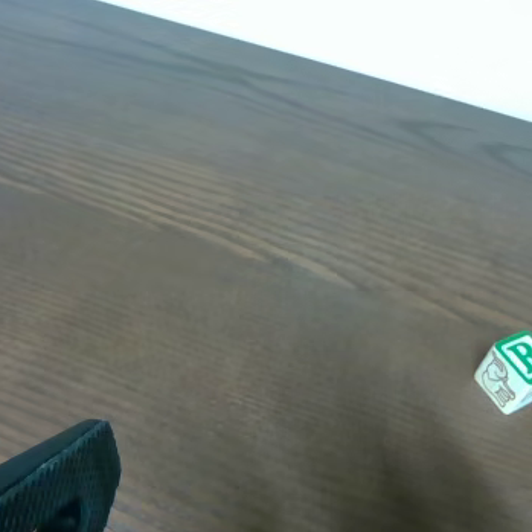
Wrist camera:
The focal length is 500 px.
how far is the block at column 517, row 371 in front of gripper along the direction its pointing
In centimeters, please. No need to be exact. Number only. 14
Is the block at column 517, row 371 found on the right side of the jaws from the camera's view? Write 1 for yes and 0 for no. 1
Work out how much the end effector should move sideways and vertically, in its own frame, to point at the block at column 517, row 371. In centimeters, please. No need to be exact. 9 to the right / 9 down
